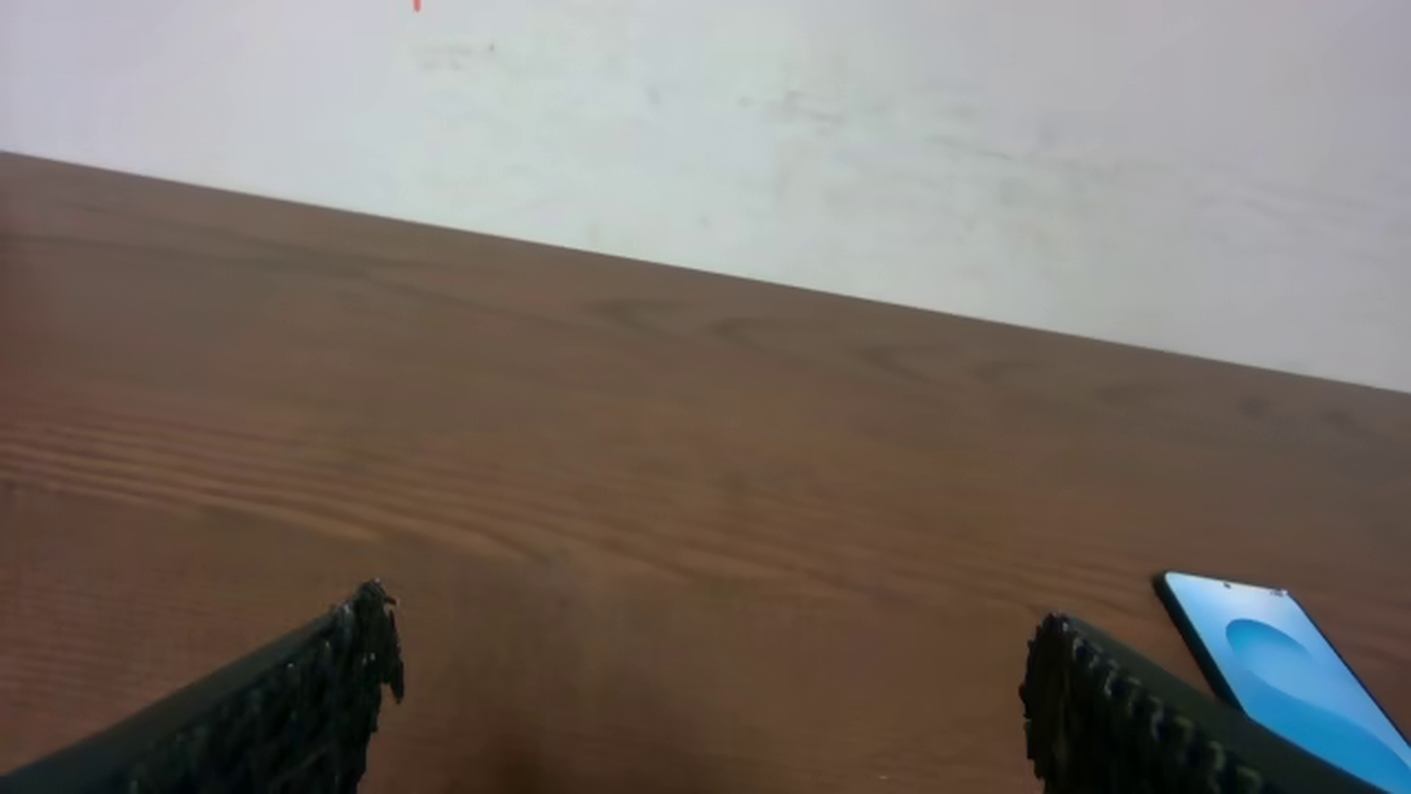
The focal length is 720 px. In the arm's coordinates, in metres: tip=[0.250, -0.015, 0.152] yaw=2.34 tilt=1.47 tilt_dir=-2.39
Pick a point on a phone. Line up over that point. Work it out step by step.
Phone: at (1282, 676)
Spot straight below the gripper: below the image
Error right in the image ≈ 0.297 m
Error up in the image ≈ 0.146 m
Image right, in the arm's axes = (cos(yaw), sin(yaw)) = (cos(2.34), sin(2.34)) = (-0.696, 0.718)
Image up, in the arm's axes = (-sin(yaw), cos(yaw)) = (-0.718, -0.696)
Move = error right × image right + error up × image up = 0.297 × (-0.696, 0.718) + 0.146 × (-0.718, -0.696) = (-0.312, 0.112) m
Goal = tip + move = (0.250, -0.015) + (-0.312, 0.112) = (-0.062, 0.097) m
Length of the move = √((-0.312)² + 0.112²) = 0.331 m
Already lined up (within 0.02 m)? 0.331 ≥ 0.02, so no
